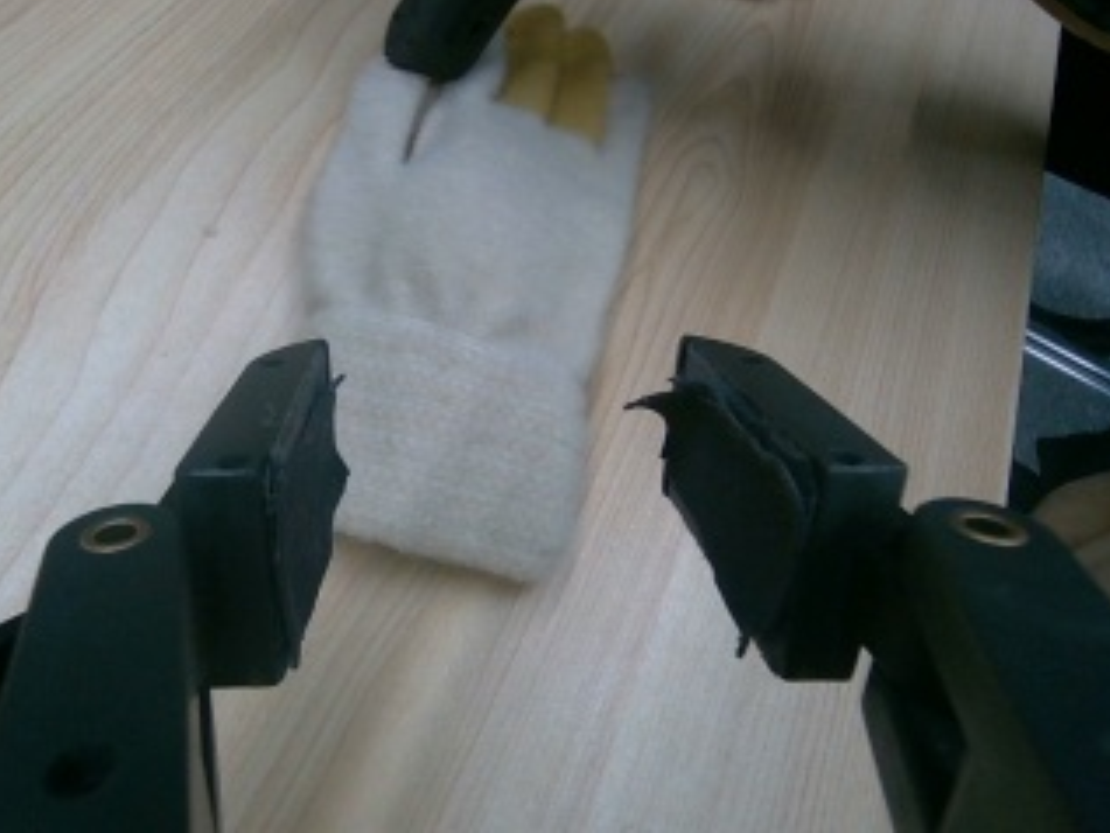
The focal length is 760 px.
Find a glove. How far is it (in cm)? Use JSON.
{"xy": [470, 292], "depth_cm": 20.0}
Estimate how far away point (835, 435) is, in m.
0.081
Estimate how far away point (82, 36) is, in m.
0.239
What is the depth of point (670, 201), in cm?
24.7
